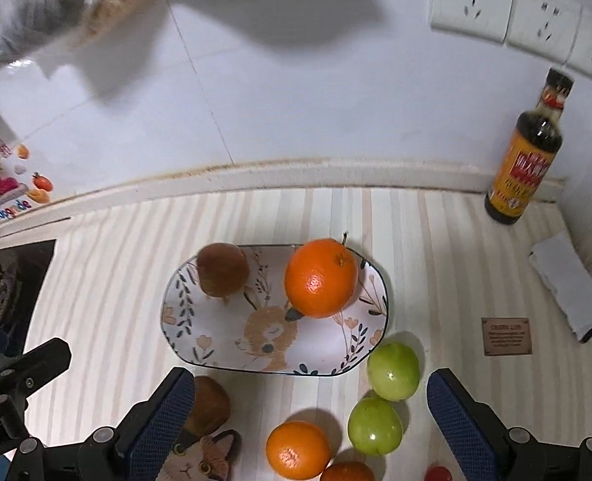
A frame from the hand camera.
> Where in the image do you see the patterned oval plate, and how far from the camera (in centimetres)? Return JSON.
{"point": [224, 346], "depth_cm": 34}
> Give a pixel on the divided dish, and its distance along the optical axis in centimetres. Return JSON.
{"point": null, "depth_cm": null}
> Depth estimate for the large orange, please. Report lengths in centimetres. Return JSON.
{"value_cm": 30}
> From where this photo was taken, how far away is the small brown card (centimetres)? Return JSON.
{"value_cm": 30}
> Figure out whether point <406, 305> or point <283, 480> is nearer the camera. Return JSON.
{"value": "point <283, 480>"}
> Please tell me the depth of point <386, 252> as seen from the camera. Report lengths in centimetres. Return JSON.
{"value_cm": 39}
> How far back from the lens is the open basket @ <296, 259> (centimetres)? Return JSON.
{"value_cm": null}
